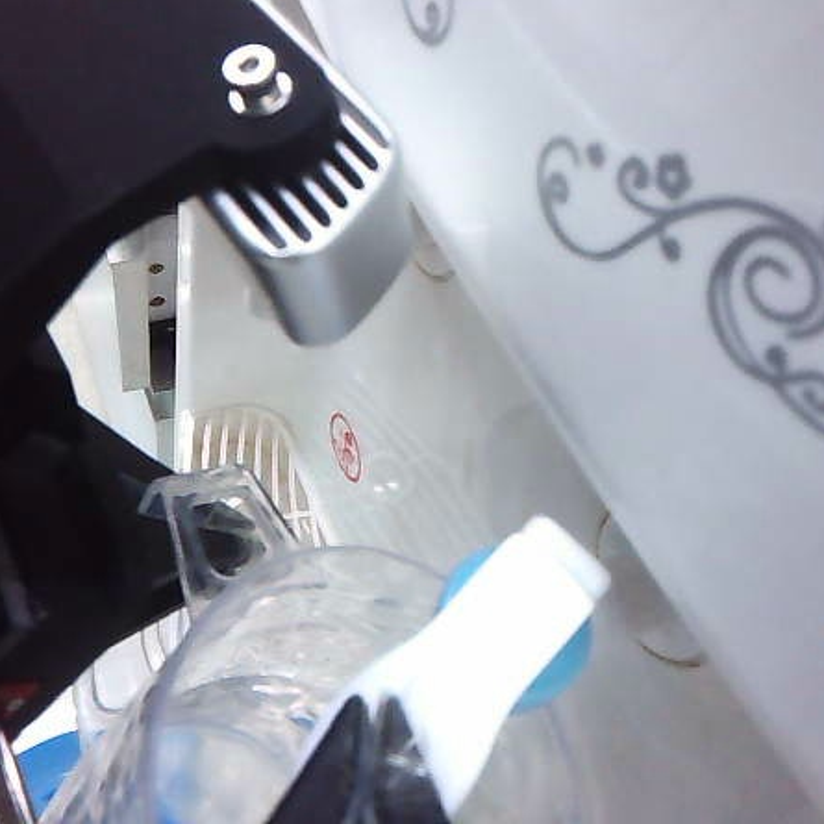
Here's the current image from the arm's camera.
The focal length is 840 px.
Identify whether the white vertical switch at (480,647) is left or right of the gripper in the image. right
For this image, determine the depth of the white vertical switch at (480,647). A rough figure will do. 10 cm
